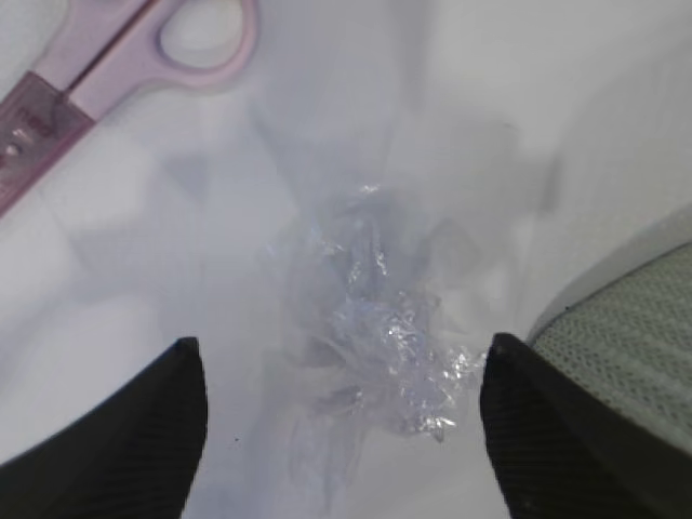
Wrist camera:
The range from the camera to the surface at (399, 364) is 200 mm.
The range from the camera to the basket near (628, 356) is 180 mm.
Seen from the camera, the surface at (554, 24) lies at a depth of 187 mm.
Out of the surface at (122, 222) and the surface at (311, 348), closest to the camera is the surface at (122, 222).
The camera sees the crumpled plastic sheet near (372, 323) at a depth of 190 mm.
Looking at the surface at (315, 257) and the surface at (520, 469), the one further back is the surface at (315, 257).
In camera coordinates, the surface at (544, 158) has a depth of 200 mm.
